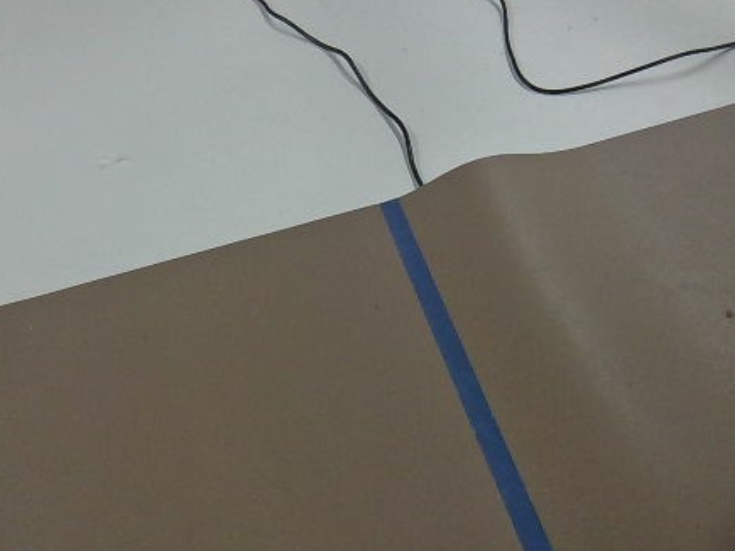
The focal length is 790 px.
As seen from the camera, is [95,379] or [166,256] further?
[166,256]

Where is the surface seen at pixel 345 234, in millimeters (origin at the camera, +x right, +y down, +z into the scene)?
(-11, -20, 387)

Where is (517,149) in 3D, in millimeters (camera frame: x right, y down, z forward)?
(107, -90, 558)

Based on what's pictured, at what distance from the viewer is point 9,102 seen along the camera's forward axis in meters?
0.631

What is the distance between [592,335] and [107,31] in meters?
0.522

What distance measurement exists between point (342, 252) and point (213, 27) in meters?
0.372

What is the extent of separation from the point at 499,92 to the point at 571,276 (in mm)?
273

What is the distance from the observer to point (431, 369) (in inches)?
13.34

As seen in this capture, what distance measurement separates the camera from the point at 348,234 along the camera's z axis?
0.387 meters

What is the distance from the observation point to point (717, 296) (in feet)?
1.145

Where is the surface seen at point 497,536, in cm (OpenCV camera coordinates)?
(4.9, 9.8, 29.4)

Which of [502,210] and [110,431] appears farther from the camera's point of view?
[502,210]

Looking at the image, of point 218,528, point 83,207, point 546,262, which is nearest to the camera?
point 218,528

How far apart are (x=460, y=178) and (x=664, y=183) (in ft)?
0.334

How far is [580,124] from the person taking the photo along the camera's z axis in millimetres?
569

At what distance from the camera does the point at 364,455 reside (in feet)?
1.045

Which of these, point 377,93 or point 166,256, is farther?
point 377,93

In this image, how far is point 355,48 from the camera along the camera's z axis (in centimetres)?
64.0

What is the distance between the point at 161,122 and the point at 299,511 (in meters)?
0.385

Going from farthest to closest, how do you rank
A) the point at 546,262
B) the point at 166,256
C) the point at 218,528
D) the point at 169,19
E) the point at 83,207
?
the point at 169,19
the point at 83,207
the point at 166,256
the point at 546,262
the point at 218,528

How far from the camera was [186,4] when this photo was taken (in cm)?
69.5

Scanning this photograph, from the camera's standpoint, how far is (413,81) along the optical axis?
0.611 metres

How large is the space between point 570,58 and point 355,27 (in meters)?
0.178
